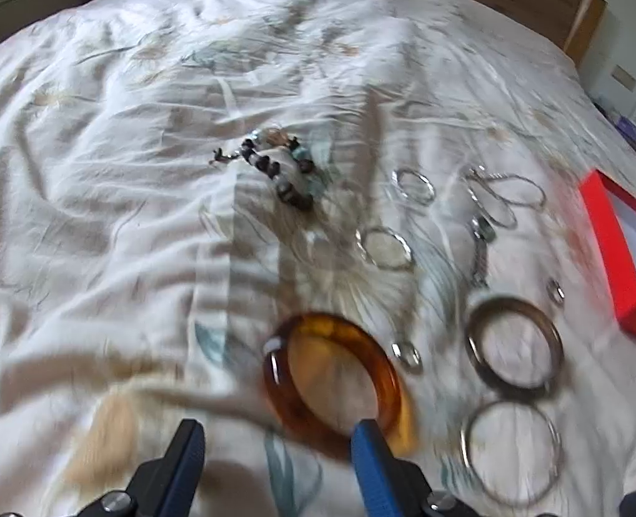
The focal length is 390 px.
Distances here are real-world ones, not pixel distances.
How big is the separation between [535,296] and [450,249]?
3.04 inches

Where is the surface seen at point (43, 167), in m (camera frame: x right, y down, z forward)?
(-0.206, -0.081, 0.236)

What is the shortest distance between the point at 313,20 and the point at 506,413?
28.06 inches

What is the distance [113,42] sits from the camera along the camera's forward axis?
1.485ft

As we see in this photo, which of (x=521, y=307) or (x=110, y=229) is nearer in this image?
(x=110, y=229)

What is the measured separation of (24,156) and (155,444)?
259mm

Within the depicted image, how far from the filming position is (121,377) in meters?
0.139

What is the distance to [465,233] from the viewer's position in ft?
0.966

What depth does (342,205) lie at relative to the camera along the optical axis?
27.0cm

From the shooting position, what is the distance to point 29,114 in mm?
276

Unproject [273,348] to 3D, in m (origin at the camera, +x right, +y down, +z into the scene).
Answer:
(-0.019, 0.039, 0.164)

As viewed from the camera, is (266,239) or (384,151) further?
(384,151)

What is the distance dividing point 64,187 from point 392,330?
23.8cm

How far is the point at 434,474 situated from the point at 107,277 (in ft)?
0.659

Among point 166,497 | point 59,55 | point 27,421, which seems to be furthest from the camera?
point 59,55

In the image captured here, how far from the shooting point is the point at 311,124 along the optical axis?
0.303m

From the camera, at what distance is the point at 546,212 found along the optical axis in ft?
1.115

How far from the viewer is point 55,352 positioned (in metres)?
0.143

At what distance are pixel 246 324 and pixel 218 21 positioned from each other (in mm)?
582

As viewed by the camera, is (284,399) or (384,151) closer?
(284,399)

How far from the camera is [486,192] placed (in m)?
0.340

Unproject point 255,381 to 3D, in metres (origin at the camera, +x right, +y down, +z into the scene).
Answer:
(-0.026, 0.051, 0.152)

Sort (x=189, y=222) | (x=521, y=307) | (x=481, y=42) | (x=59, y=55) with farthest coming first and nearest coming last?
(x=481, y=42), (x=59, y=55), (x=521, y=307), (x=189, y=222)
